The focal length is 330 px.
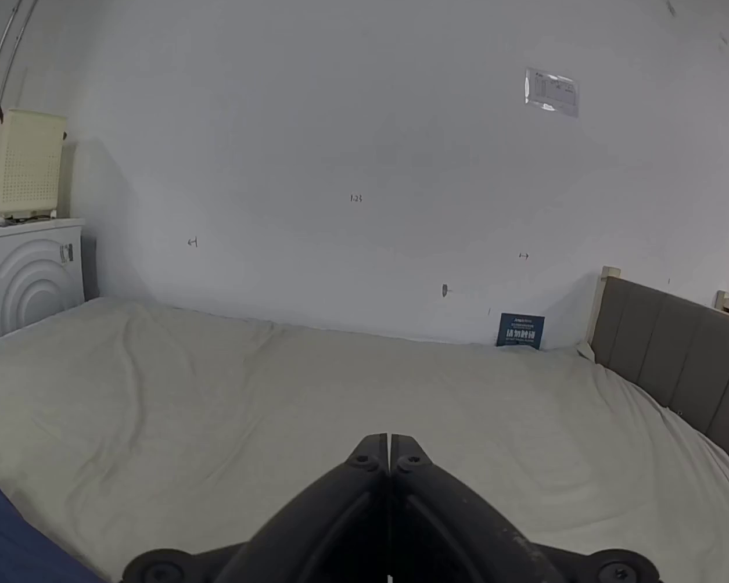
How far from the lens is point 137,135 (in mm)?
1135

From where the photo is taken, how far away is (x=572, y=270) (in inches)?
41.61

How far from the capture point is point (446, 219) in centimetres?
107.7

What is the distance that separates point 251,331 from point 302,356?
0.808ft

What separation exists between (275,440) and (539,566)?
1.824 feet

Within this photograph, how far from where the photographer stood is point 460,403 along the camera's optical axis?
68.7 cm

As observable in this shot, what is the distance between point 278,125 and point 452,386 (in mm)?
1031

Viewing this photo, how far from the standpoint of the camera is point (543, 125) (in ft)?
3.175

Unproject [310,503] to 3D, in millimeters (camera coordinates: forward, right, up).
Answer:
(68, -14, -51)

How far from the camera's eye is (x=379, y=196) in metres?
1.087

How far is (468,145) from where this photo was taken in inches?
40.12

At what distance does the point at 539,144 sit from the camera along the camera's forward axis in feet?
3.233

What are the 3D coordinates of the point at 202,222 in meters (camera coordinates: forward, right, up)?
(1.173, -0.632, 0.265)

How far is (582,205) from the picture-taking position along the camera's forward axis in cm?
100.7

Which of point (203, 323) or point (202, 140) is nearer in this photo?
point (203, 323)

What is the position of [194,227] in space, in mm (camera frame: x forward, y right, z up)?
(1181, -670, 248)

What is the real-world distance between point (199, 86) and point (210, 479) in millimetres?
1355

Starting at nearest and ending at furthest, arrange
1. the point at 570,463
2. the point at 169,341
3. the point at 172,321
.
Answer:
1. the point at 570,463
2. the point at 169,341
3. the point at 172,321

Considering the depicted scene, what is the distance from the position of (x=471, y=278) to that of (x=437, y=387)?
482mm

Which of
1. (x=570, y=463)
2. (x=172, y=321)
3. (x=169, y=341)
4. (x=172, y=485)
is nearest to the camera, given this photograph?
(x=172, y=485)

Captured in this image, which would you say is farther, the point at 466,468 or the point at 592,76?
the point at 592,76

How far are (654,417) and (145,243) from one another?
72.06 inches
